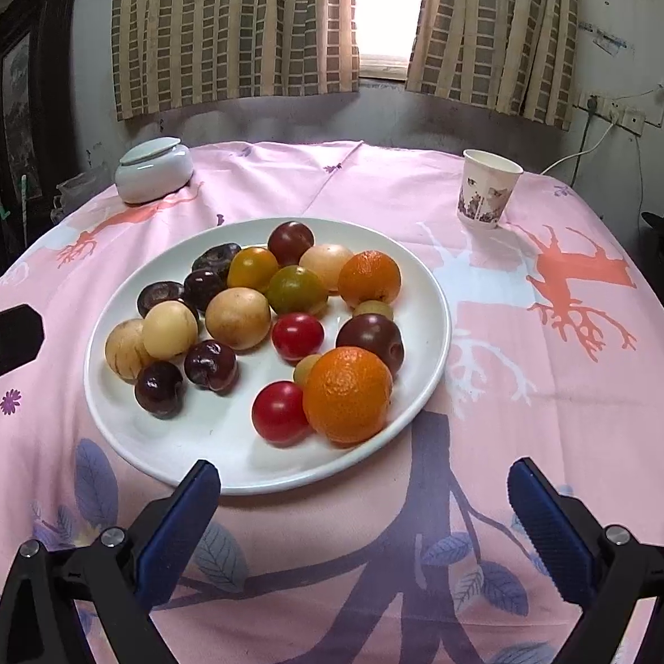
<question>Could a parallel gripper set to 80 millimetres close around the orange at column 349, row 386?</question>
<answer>yes</answer>
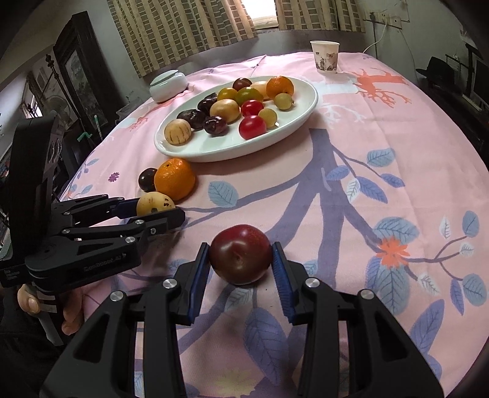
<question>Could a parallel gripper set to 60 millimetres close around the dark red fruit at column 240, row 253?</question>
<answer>yes</answer>
